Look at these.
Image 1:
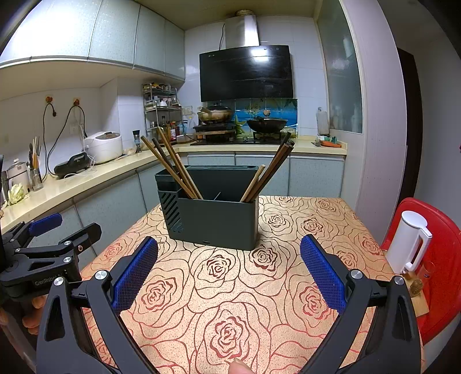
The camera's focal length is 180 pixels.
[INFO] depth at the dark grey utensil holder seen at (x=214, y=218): 349 millimeters.
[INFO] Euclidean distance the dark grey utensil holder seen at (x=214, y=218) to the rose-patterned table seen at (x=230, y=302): 166 millimeters.
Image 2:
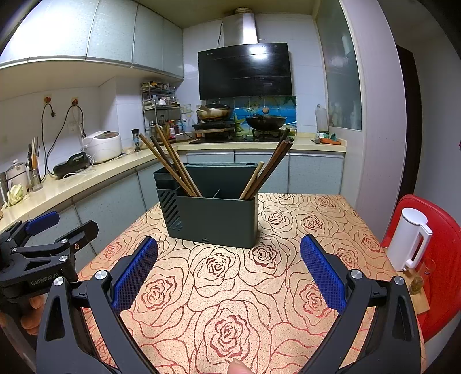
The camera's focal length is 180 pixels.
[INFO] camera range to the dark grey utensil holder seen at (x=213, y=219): 349 millimeters.
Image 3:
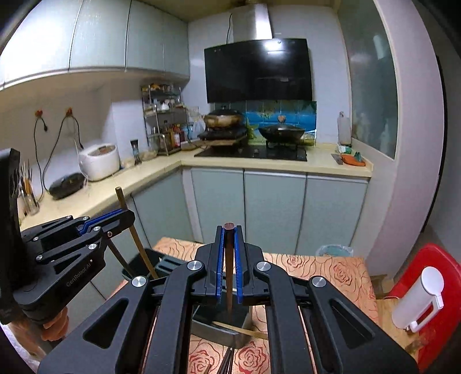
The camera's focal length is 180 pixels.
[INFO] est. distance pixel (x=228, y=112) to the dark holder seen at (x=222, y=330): 1238 millimeters.
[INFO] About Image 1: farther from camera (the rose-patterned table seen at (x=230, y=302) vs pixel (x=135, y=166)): Pixel (x=135, y=166).
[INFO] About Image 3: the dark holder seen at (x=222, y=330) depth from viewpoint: 191 millimeters.
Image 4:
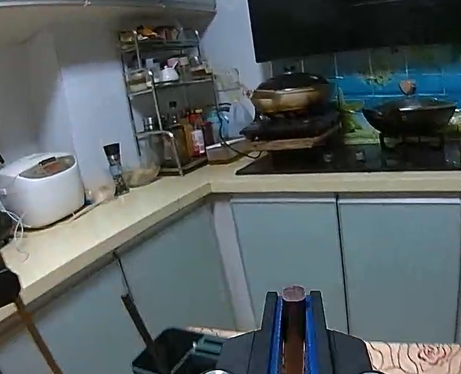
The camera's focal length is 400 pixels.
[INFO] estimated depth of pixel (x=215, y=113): 1778 millimeters.
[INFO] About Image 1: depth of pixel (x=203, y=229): 368 millimeters.
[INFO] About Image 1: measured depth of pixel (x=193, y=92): 1640 millimeters.
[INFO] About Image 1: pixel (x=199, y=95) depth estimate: 1639 millimeters.
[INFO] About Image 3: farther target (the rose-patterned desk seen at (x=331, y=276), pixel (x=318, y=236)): Pixel (x=318, y=236).
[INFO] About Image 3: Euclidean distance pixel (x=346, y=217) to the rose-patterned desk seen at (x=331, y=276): 700 millimeters.
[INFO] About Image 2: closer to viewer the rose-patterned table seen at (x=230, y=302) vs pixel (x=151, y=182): The rose-patterned table seen at (x=230, y=302).
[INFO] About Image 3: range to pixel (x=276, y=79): 1118 millimeters.
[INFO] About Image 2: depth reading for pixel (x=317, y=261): 81 millimeters.
